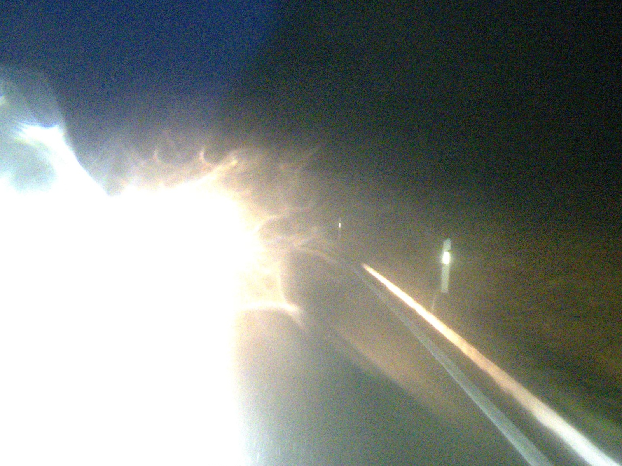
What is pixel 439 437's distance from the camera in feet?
29.8

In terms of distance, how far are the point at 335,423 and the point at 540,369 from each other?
3.04 meters

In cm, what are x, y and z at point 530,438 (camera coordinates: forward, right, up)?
(898, 148, -138)

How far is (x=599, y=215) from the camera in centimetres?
2785

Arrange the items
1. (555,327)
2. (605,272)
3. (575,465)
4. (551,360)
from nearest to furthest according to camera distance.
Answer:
(575,465) < (551,360) < (555,327) < (605,272)

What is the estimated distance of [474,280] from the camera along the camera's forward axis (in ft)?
86.0

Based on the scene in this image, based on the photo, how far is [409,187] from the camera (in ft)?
181

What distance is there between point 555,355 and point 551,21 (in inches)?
761

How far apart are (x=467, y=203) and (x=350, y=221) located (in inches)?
674

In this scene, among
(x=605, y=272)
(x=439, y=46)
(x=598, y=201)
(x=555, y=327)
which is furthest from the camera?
(x=439, y=46)

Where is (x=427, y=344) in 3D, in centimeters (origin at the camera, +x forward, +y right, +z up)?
(1527, 133, -127)

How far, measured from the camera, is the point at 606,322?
15.3 metres

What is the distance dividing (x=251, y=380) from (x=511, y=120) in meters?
26.2

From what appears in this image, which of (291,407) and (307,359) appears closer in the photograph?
(291,407)

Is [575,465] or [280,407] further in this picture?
[280,407]

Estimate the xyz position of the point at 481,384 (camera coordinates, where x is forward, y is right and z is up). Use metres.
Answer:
(11.68, 1.50, -1.32)

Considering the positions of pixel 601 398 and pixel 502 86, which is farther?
pixel 502 86

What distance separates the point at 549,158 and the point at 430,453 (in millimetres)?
24296

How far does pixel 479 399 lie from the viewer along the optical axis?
10.9 m

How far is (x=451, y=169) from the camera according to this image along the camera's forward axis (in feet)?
151

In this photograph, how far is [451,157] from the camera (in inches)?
1810

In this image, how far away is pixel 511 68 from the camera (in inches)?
1545

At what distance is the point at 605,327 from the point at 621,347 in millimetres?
1640
